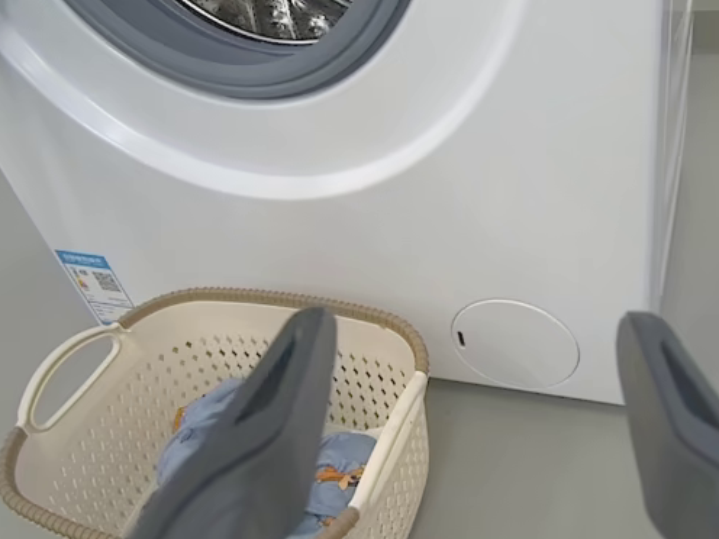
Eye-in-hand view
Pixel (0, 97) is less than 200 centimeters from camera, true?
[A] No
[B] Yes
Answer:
[B] Yes
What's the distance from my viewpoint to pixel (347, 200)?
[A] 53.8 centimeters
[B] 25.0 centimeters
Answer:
[A] 53.8 centimeters
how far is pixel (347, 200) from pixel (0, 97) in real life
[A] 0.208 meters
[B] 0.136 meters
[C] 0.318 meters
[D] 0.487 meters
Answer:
[C] 0.318 meters
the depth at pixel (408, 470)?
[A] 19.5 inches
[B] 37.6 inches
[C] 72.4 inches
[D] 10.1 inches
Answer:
[A] 19.5 inches
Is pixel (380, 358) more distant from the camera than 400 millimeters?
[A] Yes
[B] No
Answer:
[A] Yes
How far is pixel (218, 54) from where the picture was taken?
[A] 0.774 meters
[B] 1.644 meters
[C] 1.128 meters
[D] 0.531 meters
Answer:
[D] 0.531 meters
